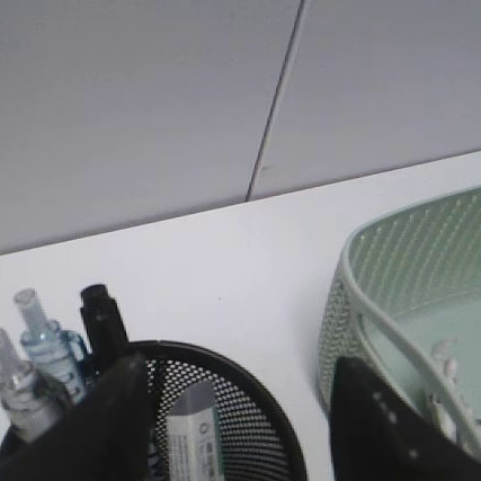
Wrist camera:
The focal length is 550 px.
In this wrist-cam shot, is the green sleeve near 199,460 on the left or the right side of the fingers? In this image, the green sleeve near 199,460 sits on the gripper's left.
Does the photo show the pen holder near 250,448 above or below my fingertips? In the photo, the pen holder near 250,448 is below the fingertips.
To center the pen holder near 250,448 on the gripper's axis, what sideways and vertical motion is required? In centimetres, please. To line the gripper up with the pen holder near 250,448 in its own frame, it should move 0.4cm to the right and 4.7cm down.
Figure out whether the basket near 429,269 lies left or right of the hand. To bring the tool in line with the basket near 429,269, nudge it right.
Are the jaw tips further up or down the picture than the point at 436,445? In the picture, the jaw tips appear further up.
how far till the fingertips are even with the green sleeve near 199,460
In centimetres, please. The remaining forward travel before the fingers are even with the green sleeve near 199,460 is 3.2cm.
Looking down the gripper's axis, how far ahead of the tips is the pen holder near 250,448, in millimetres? The forward offset of the pen holder near 250,448 from the gripper's fingertips along the approach axis is 36mm.
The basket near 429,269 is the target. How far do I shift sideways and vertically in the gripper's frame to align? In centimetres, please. In the gripper's frame, pointing the fingers straight at the basket near 429,269 calls for a shift of 11.0cm to the right and 5.2cm down.
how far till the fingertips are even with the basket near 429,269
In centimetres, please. The axial distance from the jaws to the basket near 429,269 is 18.6cm.
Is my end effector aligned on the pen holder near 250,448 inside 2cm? Nope
